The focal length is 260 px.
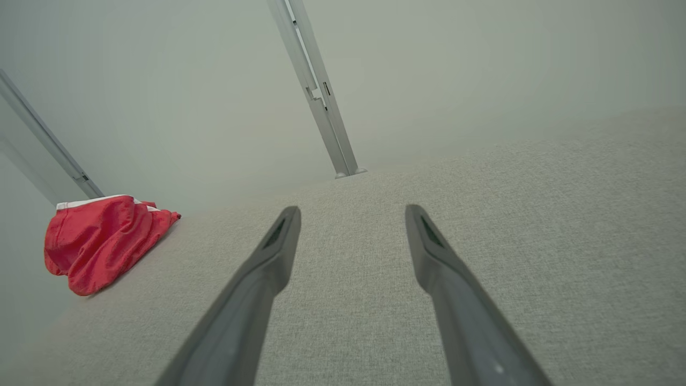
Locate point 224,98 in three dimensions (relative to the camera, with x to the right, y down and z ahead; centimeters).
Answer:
(-33.8, -26.9, 75.6)

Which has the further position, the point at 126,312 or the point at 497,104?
the point at 497,104

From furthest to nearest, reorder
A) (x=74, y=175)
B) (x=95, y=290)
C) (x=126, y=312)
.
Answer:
(x=74, y=175) > (x=95, y=290) > (x=126, y=312)

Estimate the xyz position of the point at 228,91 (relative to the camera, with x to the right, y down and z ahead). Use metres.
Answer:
(-0.324, -0.284, 0.744)

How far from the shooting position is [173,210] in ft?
3.368

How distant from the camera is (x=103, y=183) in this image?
101.8cm

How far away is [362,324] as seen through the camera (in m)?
0.221

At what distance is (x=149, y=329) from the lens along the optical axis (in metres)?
0.304

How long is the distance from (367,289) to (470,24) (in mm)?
617

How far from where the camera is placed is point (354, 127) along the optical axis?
737mm

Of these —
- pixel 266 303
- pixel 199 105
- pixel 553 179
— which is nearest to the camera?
pixel 266 303

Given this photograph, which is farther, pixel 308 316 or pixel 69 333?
pixel 69 333

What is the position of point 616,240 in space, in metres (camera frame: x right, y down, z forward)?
(0.222, 0.040, 0.205)

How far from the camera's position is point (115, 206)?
18.14 inches

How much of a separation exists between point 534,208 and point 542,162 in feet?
0.332

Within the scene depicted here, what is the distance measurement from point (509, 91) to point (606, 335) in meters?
0.618

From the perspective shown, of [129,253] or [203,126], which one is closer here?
[129,253]

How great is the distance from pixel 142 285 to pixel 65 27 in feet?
2.777

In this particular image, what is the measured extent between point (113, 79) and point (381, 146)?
2.743ft

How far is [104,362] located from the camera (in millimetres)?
288

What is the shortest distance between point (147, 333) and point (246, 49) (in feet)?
2.137

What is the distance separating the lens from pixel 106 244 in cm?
44.0

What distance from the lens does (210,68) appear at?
2.351ft
